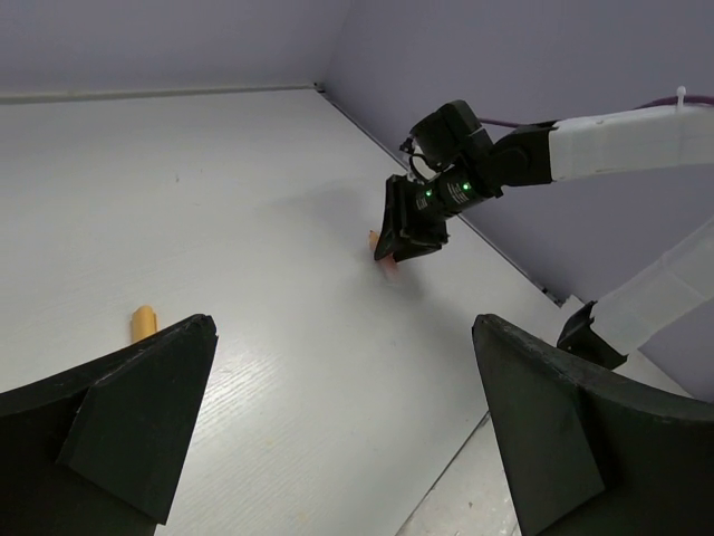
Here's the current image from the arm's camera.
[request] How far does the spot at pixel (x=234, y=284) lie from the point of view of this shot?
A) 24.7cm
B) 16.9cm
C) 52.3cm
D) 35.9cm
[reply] C
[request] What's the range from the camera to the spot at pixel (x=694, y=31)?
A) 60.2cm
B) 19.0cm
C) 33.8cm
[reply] A
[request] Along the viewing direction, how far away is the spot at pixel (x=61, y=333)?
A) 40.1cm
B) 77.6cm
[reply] A
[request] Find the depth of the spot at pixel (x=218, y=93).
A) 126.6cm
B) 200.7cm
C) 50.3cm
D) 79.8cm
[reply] D
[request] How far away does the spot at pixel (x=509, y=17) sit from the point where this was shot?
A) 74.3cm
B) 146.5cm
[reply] A
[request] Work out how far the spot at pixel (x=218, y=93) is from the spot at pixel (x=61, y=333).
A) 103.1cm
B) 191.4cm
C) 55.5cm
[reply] C
